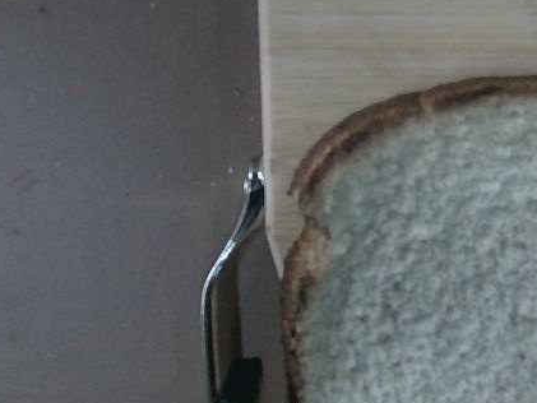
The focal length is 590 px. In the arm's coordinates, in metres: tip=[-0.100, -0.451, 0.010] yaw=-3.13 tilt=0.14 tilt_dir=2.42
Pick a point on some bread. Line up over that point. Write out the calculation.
Bread: pixel (490, 230)
Spot straight below the gripper: (399, 380)
Offset right in the image: about 0.020 m
Offset up in the image: about 0.046 m
Image right, in the arm's axes = (cos(yaw), sin(yaw)) = (cos(-3.13), sin(-3.13)) = (-1.000, -0.012)
Image up, in the arm's axes = (-sin(yaw), cos(yaw)) = (0.012, -1.000)
Move = offset right * image right + offset up * image up = 0.020 * (-1.000, -0.012) + 0.046 * (0.012, -1.000) = (-0.019, -0.046) m
New position = tip + move = (-0.100, -0.451) + (-0.019, -0.046) = (-0.119, -0.497) m
Length of the move = sqrt((-0.019)^2 + (-0.046)^2) = 0.050 m
Lined up already (within 0.02 m)? 0.050 >= 0.02, so no
